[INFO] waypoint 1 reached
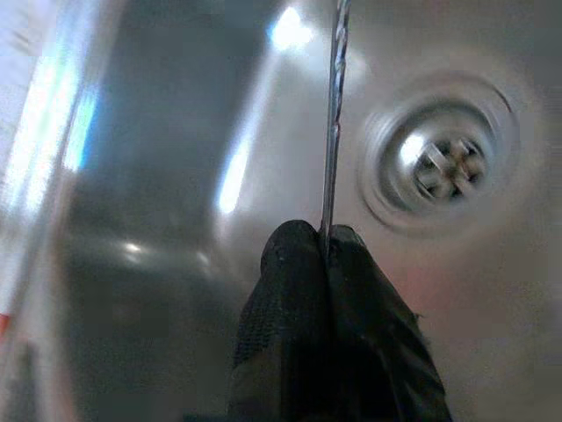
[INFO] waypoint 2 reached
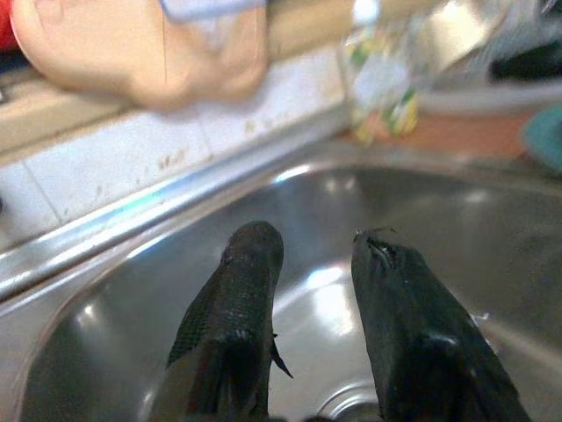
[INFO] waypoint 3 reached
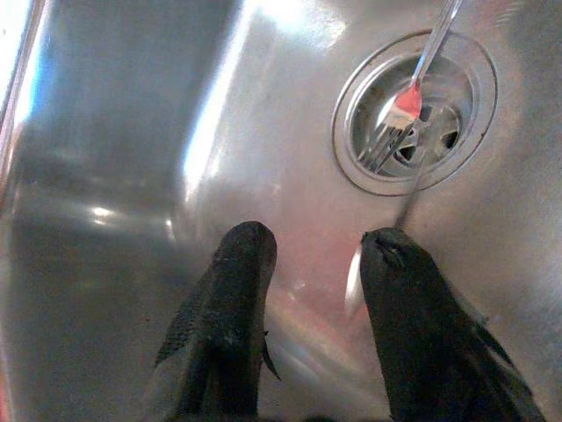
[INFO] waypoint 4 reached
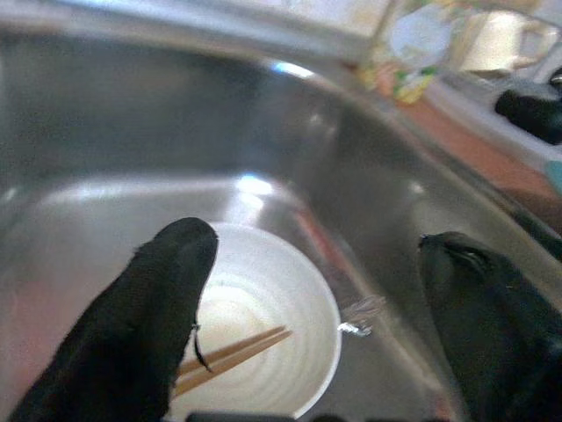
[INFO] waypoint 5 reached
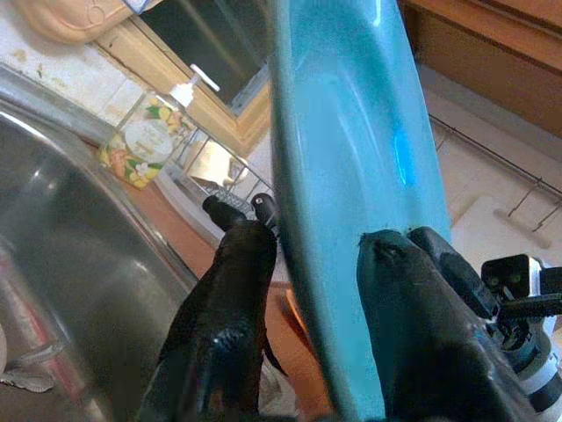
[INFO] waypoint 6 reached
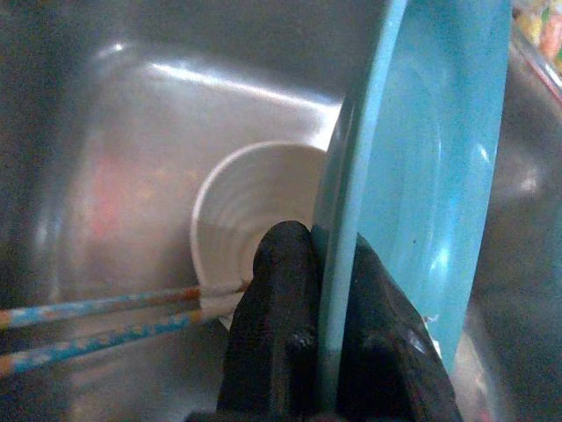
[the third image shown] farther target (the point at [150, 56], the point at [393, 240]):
the point at [150, 56]
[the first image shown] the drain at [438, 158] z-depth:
23.8 centimetres
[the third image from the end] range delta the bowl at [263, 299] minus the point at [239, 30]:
-6.2 centimetres
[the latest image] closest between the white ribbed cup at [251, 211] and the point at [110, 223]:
the point at [110, 223]
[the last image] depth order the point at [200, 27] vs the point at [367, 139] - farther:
the point at [200, 27]
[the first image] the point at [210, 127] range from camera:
32.7 centimetres
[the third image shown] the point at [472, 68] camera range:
20.5 centimetres
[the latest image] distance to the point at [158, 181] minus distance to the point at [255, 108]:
-7.2 centimetres
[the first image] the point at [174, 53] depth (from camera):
29.2 centimetres
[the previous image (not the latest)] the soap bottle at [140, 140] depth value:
46.4 centimetres
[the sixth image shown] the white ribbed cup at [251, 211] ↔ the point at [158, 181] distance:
7.5 centimetres
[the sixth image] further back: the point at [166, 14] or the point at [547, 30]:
the point at [547, 30]
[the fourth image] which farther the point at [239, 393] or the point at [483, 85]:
the point at [483, 85]
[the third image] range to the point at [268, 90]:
29.8 centimetres
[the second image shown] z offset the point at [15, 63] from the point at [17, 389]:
14.5 centimetres
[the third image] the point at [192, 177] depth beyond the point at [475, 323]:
25.4 centimetres
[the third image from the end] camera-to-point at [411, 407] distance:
29.0 centimetres
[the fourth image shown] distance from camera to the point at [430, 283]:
9.2 centimetres
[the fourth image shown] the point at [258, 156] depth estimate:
39.7 centimetres
